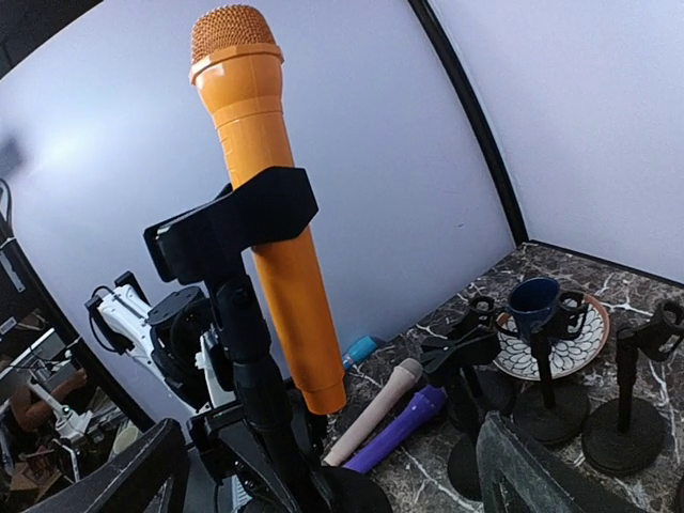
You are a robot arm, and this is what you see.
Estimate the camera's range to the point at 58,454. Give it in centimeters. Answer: That's 54.5 cm.
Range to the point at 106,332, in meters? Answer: It's about 0.476 m away.
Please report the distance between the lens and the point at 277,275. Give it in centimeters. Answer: Roughly 17.4 cm.
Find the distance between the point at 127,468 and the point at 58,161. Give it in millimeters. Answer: Around 737 mm.
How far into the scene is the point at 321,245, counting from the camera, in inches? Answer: I'd say 29.2 in.
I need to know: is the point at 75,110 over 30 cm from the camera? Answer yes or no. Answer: Yes
